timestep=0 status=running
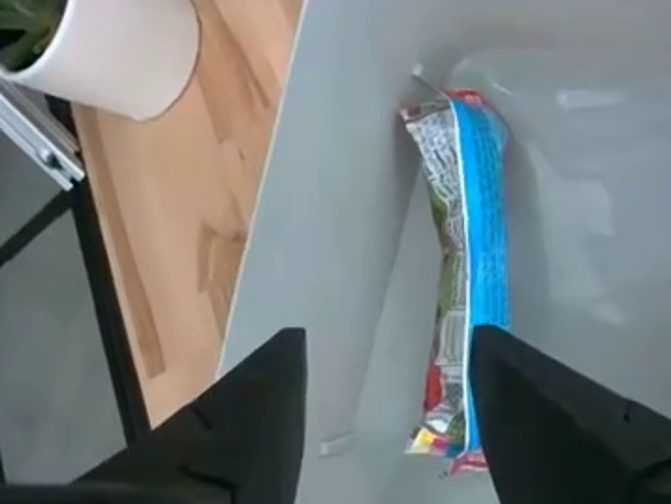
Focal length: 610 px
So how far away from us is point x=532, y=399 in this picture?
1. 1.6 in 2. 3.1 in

2. 3.1 in

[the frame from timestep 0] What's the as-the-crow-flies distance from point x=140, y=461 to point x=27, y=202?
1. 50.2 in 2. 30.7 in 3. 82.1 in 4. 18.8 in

3. 82.1 in

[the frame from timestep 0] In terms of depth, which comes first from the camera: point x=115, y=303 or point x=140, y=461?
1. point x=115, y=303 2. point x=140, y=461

2. point x=140, y=461

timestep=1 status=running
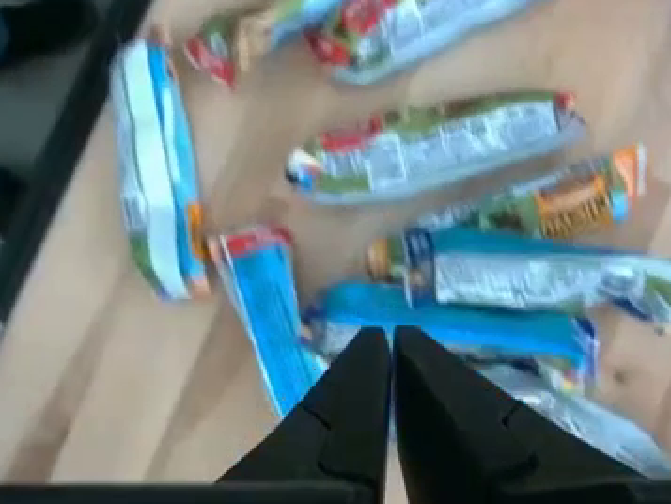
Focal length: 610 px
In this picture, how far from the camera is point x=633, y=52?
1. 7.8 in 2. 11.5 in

2. 11.5 in

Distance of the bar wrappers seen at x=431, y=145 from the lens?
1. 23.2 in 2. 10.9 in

2. 10.9 in

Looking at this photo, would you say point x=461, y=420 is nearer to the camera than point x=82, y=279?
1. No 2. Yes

2. Yes

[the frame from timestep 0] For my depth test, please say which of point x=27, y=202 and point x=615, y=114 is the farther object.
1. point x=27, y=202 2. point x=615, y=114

1. point x=27, y=202

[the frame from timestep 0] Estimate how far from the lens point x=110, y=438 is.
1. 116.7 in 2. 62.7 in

2. 62.7 in

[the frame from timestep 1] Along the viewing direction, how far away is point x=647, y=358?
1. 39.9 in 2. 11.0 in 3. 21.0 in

2. 11.0 in

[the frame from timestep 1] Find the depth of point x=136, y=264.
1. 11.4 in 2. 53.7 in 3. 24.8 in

1. 11.4 in

